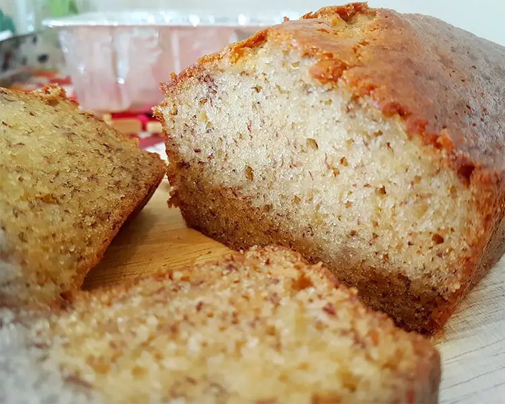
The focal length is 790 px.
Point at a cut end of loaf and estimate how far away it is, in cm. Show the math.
Location: (321, 180)
Edge pixels: (170, 85), (469, 277)
Apparent size = √((469 - 170)² + (277 - 85)²) = 355 px
True size ≈ 10.0 cm
Distance = focal length × true size / apparent size = 790 × 10.0 / 355 = 22.3 cm
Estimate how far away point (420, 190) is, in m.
0.20
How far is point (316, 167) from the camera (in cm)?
22.2
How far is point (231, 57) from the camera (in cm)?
22.5
